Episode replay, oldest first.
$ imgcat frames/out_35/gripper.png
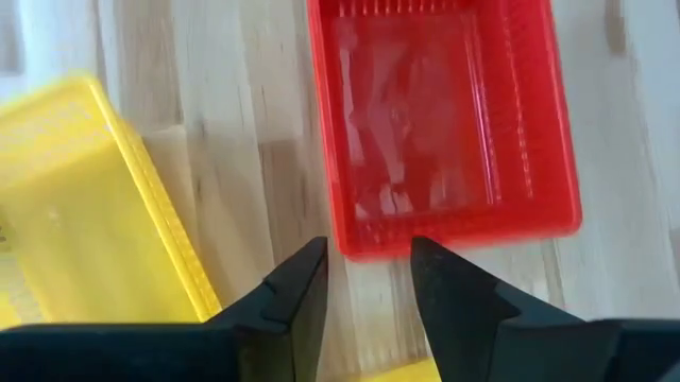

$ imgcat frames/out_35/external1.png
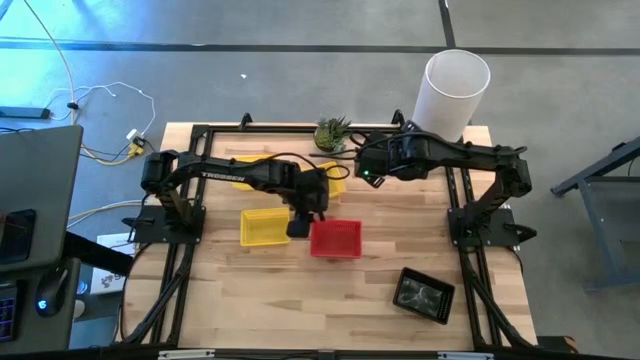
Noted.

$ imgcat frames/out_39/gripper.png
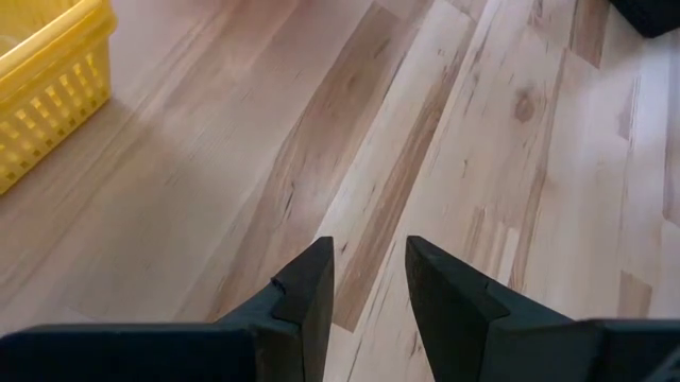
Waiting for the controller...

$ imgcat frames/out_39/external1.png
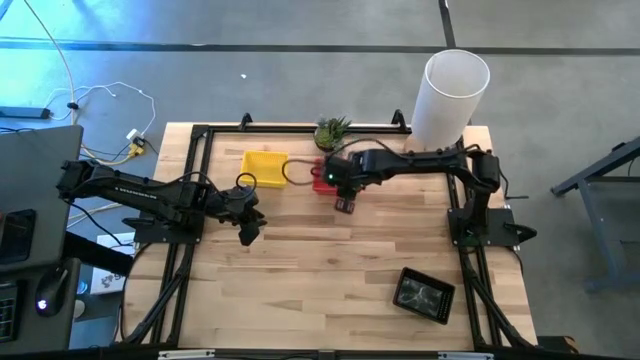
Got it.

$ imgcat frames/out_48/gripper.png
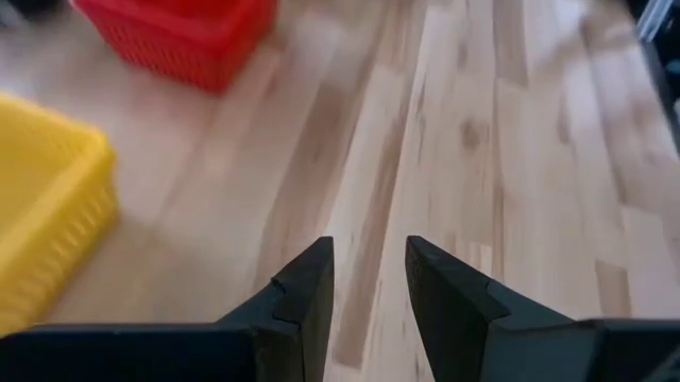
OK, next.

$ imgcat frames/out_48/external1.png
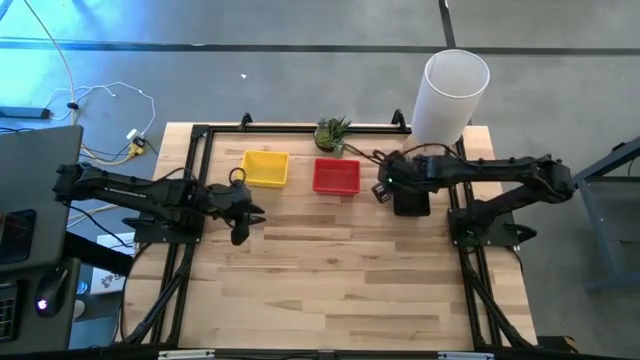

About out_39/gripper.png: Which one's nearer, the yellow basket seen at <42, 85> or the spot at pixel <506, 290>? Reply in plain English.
In the depth comparison of the yellow basket seen at <42, 85> and the spot at pixel <506, 290>, the closer one is the spot at pixel <506, 290>.
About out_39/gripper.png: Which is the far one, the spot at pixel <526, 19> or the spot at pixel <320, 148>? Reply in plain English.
Comparing the spot at pixel <526, 19> with the spot at pixel <320, 148>, the object at greater depth is the spot at pixel <526, 19>.
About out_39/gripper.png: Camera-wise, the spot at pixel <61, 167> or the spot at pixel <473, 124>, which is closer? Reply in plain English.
Between the spot at pixel <61, 167> and the spot at pixel <473, 124>, the lens is nearest to the spot at pixel <61, 167>.
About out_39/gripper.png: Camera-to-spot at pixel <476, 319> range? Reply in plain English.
Relative to the camera, the spot at pixel <476, 319> sits at a depth of 6.4 centimetres.
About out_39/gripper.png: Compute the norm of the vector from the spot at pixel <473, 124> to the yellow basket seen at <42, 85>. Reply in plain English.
The Euclidean distance from the spot at pixel <473, 124> to the yellow basket seen at <42, 85> measures 25.5 centimetres.
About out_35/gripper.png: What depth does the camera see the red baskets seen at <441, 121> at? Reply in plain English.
Looking through the camera, the red baskets seen at <441, 121> are about 22.9 centimetres away.
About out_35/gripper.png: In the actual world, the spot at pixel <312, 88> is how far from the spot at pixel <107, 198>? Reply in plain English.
The estimated distance from the spot at pixel <107, 198> to the spot at pixel <312, 88> is 14.6 centimetres.
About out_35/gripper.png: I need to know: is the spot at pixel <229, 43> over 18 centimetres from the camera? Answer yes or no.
yes
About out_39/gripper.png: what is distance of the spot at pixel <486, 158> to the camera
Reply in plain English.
The spot at pixel <486, 158> sits 25.9 centimetres from the camera.
